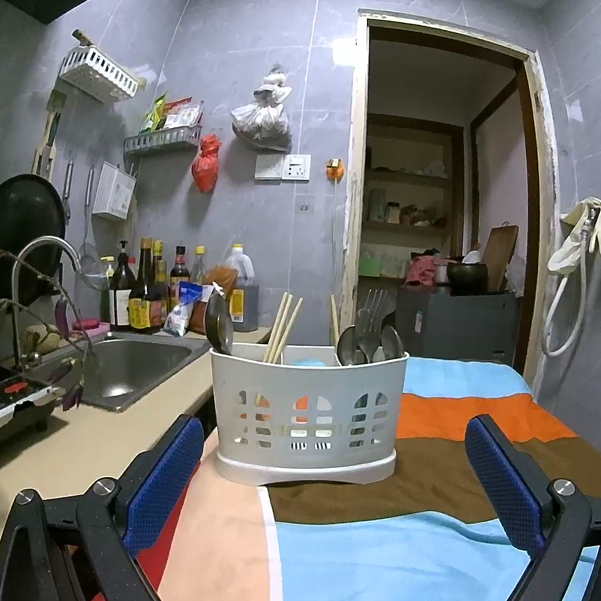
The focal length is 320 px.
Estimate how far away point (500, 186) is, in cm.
157.7
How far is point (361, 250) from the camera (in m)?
2.271
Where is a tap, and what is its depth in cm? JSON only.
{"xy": [60, 243], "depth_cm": 44.1}
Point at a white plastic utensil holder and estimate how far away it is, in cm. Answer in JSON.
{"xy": [289, 422], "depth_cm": 27.5}
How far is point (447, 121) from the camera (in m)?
1.936
